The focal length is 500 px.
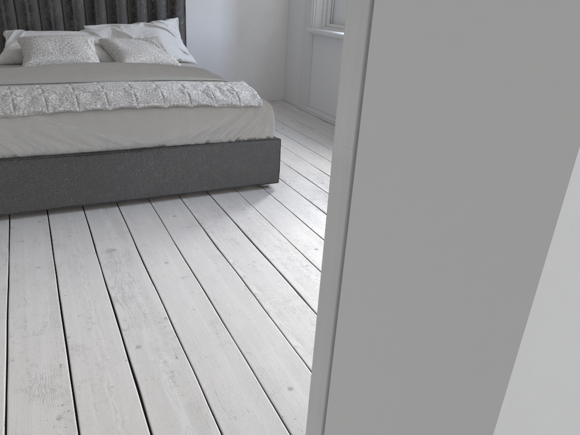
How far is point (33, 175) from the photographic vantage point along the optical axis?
2468 millimetres

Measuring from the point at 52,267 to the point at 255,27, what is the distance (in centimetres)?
388

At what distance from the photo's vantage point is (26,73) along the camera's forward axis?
301cm

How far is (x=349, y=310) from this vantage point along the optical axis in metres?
0.56

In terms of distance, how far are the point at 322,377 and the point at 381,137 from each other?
353 mm

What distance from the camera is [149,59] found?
3802 mm

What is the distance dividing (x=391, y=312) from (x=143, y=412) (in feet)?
3.85

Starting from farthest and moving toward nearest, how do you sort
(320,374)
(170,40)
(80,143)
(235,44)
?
(235,44) → (170,40) → (80,143) → (320,374)

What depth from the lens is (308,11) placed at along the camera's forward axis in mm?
4946

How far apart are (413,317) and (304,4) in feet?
16.7

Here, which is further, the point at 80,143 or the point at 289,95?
the point at 289,95

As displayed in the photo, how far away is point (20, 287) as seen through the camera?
1974mm

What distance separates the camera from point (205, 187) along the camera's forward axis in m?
2.91

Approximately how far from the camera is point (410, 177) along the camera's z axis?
44 cm

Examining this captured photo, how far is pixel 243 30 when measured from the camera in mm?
5215

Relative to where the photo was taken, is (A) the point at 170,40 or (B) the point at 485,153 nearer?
(B) the point at 485,153

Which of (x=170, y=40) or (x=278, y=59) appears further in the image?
(x=278, y=59)

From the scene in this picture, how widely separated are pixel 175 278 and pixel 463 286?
182 centimetres

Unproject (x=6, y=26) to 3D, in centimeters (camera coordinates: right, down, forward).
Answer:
(-218, -145, 387)

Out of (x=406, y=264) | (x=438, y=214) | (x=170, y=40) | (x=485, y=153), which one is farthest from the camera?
(x=170, y=40)

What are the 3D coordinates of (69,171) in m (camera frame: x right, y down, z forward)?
(-1.11, -0.22, 2.54)

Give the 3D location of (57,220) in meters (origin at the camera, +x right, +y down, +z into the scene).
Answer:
(-1.18, 0.02, 2.55)

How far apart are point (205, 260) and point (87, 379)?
813 mm
